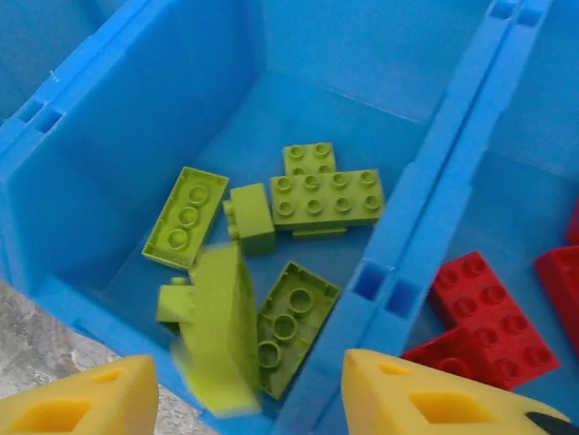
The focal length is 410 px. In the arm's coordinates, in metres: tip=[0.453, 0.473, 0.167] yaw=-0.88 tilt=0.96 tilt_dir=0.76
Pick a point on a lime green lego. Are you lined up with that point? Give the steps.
Lime green lego: at (222, 327)
Where the gripper would land if it went straight down: (270, 404)
Error right in the picture ≈ -0.014 m
Error up in the picture ≈ 0.024 m
Picture right, in the arm's axes = (cos(yaw), sin(yaw)) = (cos(-0.88), sin(-0.88)) = (0.637, -0.771)
Picture up, in the arm's axes = (-sin(yaw), cos(yaw)) = (0.771, 0.637)
Move = error right × picture right + error up × picture up = -0.014 × (0.637, -0.771) + 0.024 × (0.771, 0.637) = (0.010, 0.026) m
Target = tip + move = (0.453, 0.473) + (0.010, 0.026) = (0.463, 0.499) m
Length of the move = √(0.010² + 0.026²) = 0.028 m
Lined up (within 0.02 m)? 0.028 ≥ 0.02, so no
